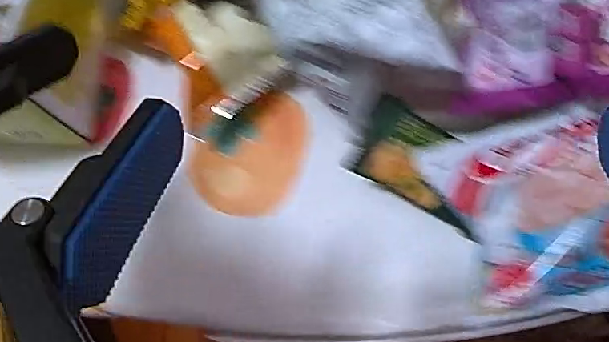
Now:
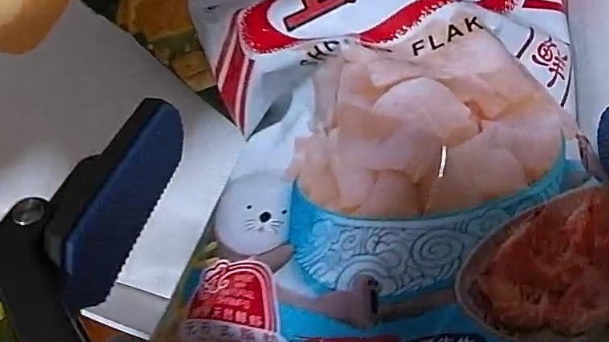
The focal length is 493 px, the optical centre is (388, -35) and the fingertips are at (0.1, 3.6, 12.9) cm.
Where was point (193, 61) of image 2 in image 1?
[422, 191]
